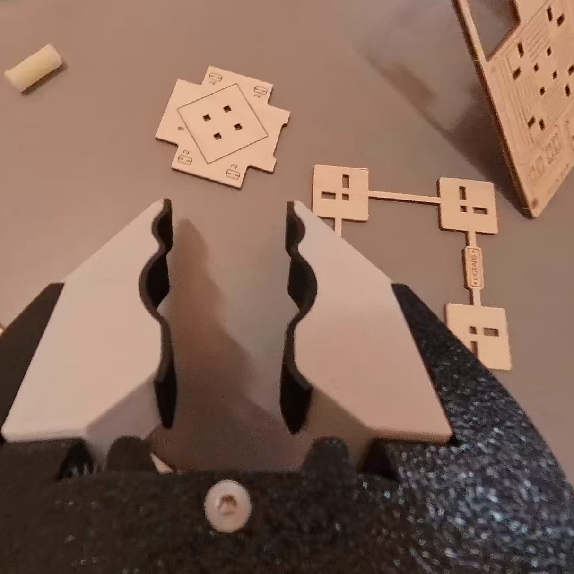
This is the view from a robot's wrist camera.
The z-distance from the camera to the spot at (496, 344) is 7.1 inches.
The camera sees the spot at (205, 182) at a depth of 6.6 inches.
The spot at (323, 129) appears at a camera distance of 7.2 inches.
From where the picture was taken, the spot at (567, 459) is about 7.0 inches away.
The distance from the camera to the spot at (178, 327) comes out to 6.2 inches.
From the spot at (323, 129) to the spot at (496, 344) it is 4.8 inches.
